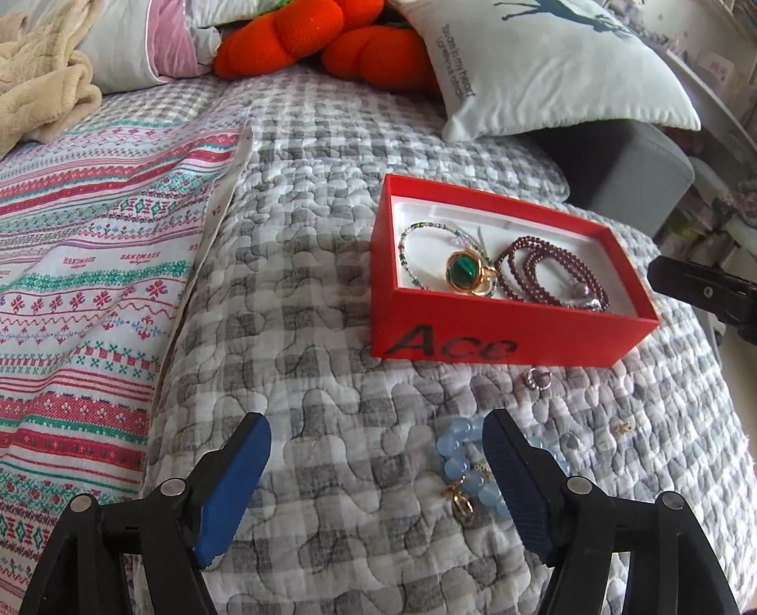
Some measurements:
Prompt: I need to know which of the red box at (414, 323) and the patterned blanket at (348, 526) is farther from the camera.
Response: the red box

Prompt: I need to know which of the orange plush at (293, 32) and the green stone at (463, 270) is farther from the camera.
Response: the orange plush

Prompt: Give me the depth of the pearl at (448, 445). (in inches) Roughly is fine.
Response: 6 in

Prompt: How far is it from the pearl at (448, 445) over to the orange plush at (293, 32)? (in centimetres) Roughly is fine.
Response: 63 cm

